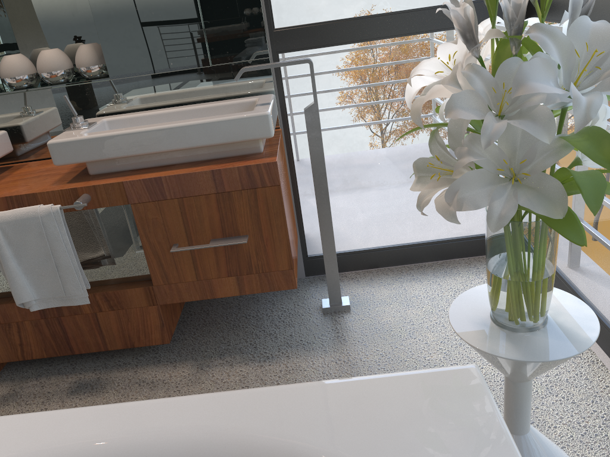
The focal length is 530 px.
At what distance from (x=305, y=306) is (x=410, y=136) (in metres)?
2.73

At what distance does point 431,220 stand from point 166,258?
18.4 feet

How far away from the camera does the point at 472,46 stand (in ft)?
2.96

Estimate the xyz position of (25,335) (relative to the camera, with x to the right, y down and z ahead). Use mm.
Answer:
(-1040, 418, 1969)

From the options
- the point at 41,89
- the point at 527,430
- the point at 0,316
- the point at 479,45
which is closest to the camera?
the point at 479,45

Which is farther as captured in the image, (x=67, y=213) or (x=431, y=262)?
(x=431, y=262)

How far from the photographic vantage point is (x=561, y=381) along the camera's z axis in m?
1.63

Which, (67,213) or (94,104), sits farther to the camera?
(94,104)

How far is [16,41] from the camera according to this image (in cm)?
220

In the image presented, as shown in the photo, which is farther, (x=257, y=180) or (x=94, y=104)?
(x=94, y=104)

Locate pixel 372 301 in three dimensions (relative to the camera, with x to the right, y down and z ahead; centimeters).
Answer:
(28, 32, 217)

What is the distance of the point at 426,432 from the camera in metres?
0.87

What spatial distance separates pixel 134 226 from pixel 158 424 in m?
1.00

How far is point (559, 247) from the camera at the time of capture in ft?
18.4

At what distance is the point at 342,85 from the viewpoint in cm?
429

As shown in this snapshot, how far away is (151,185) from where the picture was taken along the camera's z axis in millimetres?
1738

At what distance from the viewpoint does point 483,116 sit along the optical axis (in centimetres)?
87

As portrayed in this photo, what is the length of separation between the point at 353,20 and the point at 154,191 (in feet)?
3.22

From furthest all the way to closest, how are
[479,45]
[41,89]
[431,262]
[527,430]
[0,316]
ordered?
[431,262], [41,89], [0,316], [527,430], [479,45]

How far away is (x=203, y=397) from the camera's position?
1021 mm

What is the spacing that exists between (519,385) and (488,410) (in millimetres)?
359

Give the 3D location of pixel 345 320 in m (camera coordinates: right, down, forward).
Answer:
(0.16, 0.38, 2.07)

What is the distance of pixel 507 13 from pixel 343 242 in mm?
5850
